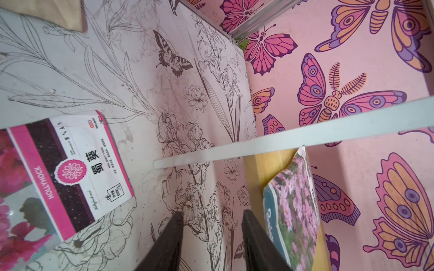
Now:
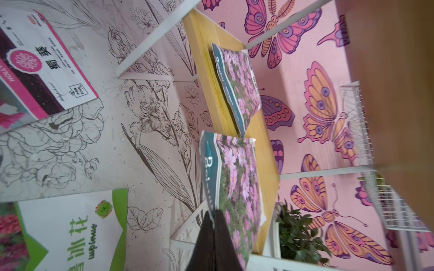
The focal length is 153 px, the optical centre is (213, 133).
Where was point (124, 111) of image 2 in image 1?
[157, 207]
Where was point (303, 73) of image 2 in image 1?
[375, 163]
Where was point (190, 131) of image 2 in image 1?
[224, 217]
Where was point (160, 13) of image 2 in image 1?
[212, 85]
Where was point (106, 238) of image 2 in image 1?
out of view
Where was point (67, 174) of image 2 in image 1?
out of view
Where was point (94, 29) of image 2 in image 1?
[147, 117]
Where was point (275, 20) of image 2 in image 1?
[338, 96]
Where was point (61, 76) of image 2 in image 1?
[102, 180]
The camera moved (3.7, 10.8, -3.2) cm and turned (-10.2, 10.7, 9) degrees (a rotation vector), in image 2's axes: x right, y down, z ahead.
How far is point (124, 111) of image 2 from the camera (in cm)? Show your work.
Same point in image 1: (157, 207)
Lens distortion: small, but non-square pixels can throw off triangulation
Depth ~ 25.0 cm
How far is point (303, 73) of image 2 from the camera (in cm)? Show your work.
Same point in image 1: (375, 163)
Lens distortion: small, but non-square pixels can throw off triangulation
Depth ~ 45.4 cm
